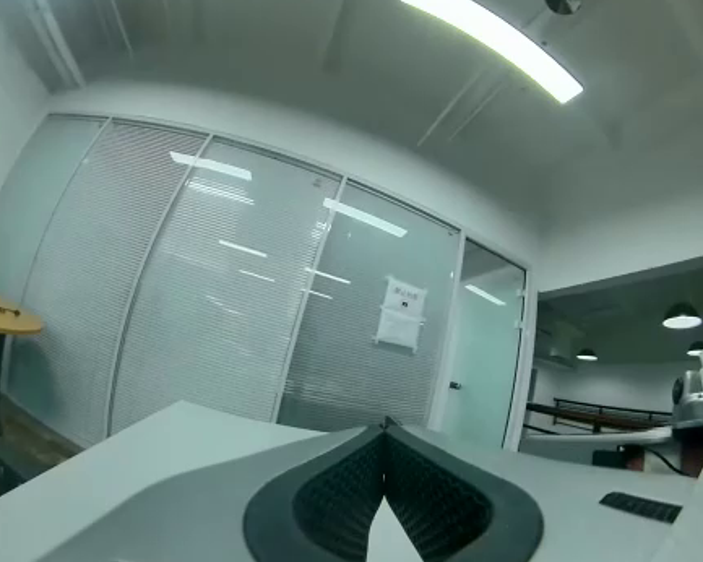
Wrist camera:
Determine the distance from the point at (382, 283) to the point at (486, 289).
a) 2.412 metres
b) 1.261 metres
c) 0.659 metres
b) 1.261 metres
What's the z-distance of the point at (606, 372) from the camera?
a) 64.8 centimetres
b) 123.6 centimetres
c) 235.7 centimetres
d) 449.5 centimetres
d) 449.5 centimetres
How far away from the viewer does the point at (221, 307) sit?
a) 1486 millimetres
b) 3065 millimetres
a) 1486 millimetres
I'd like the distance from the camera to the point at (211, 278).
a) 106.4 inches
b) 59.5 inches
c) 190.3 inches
b) 59.5 inches
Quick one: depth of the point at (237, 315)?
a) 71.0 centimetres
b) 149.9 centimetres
b) 149.9 centimetres
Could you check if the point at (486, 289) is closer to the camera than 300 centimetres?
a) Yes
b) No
a) Yes
